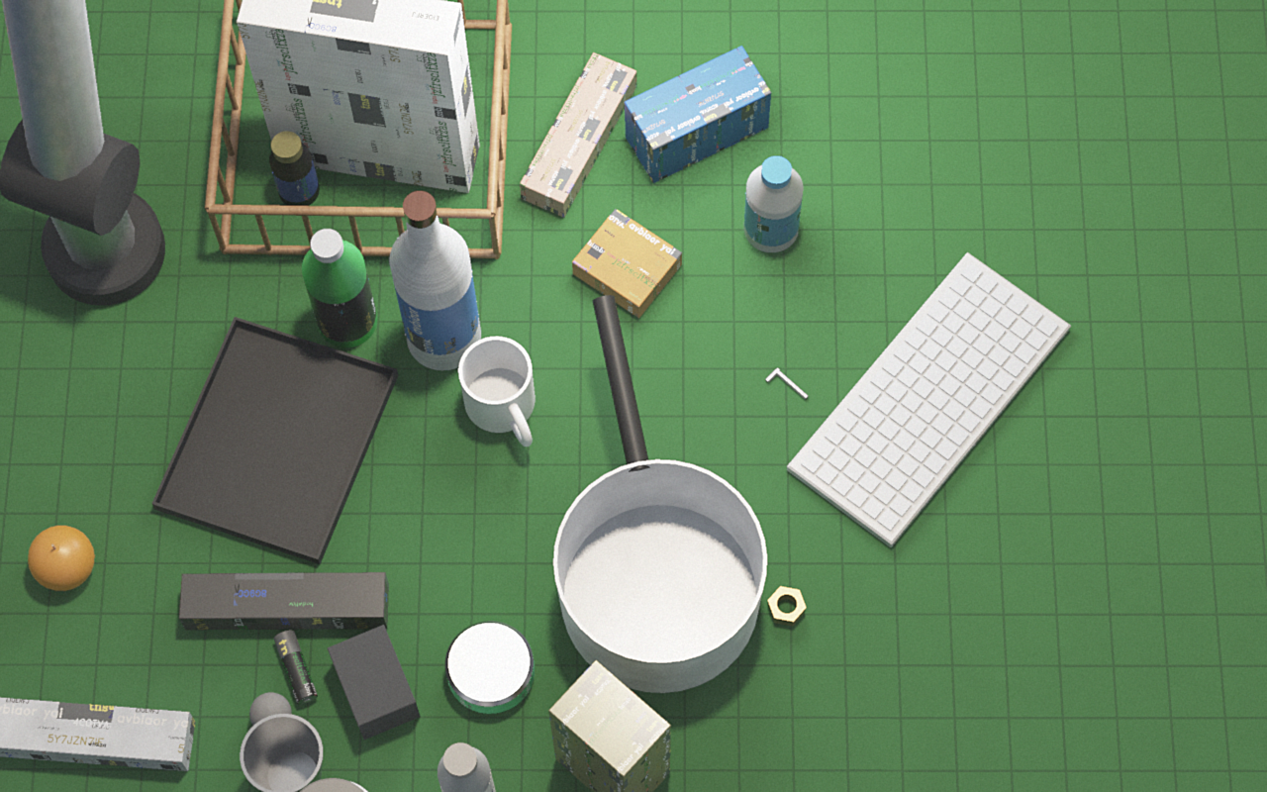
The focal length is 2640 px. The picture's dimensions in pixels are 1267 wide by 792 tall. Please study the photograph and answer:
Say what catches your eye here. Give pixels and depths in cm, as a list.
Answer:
- bottle (464, 770): 236.8 cm

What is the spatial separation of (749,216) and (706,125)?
106mm

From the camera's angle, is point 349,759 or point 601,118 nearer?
point 349,759

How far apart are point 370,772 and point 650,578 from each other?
12.99 inches

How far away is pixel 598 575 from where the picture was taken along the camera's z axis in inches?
101.98

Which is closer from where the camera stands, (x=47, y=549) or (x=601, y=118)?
(x=47, y=549)

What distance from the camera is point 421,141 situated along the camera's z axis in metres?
2.659

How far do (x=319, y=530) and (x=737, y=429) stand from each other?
1.407ft

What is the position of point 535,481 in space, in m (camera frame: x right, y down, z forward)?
(-0.098, 0.085, 2.632)

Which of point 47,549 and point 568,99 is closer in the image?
point 47,549

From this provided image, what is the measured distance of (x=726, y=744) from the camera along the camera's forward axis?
253.0 cm

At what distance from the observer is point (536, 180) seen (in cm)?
271.8

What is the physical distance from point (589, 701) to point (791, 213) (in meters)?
0.574

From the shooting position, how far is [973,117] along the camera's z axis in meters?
2.781

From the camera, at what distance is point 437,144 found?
2.659 m

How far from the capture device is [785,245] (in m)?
2.715

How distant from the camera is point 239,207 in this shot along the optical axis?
2633 millimetres

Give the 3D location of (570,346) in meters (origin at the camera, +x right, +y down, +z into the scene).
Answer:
(-0.064, -0.050, 2.686)
